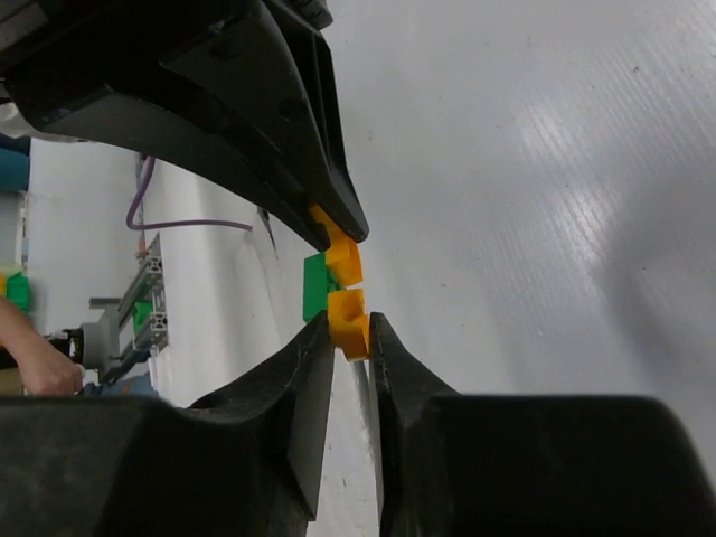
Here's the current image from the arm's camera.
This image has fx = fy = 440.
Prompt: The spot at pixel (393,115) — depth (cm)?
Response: 39

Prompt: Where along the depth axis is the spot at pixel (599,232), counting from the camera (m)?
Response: 0.25

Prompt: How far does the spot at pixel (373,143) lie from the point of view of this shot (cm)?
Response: 40

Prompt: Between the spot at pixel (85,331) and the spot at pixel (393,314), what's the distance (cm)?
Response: 92

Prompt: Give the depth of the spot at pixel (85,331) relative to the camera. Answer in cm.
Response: 99

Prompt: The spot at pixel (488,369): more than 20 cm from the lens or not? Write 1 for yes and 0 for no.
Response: 1

